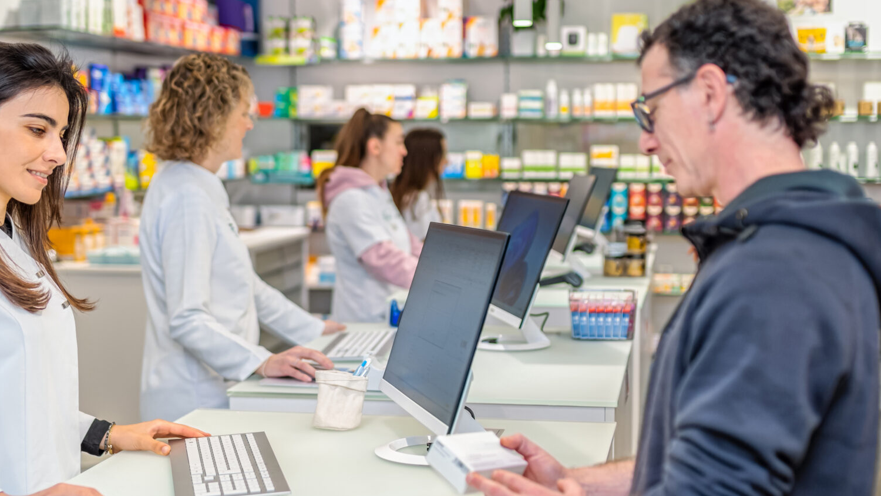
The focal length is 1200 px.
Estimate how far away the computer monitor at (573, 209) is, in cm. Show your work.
Edges: (585, 174), (554, 251)
True size ≈ 40.3 cm
Size in the image = sqrt((585 - 554)^2 + (251 - 174)^2) = 83 px
Distance = focal length * true size / size in the image = 1200 * 40.3 / 83 = 582.7 cm
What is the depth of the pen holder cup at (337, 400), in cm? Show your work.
Edges: (337, 369), (337, 430)
True size ≈ 12.5 cm
Size in the image = 430 - 369 = 61 px
Distance = focal length * true size / size in the image = 1200 * 12.5 / 61 = 245.9 cm
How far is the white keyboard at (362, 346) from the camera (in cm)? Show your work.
Edges: (323, 349), (390, 344)
True size ≈ 19.5 cm
Size in the image = sqrt((390 - 323)^2 + (349 - 344)^2) = 67 px
Distance = focal length * true size / size in the image = 1200 * 19.5 / 67 = 349.3 cm
